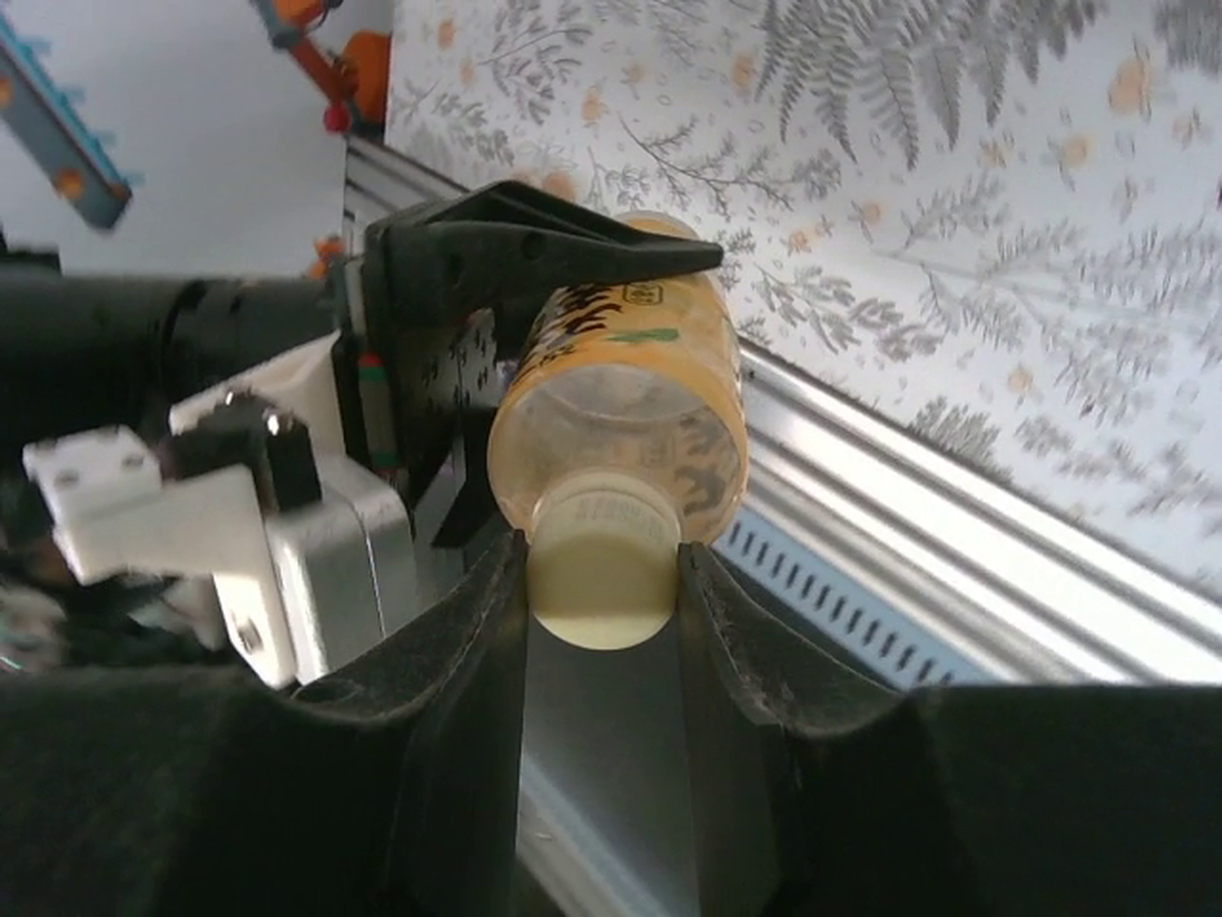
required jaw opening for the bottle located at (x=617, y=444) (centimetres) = 6.1
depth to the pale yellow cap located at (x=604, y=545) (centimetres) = 13.9
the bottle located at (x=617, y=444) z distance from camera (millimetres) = 176
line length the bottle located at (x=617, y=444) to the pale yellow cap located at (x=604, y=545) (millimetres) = 42
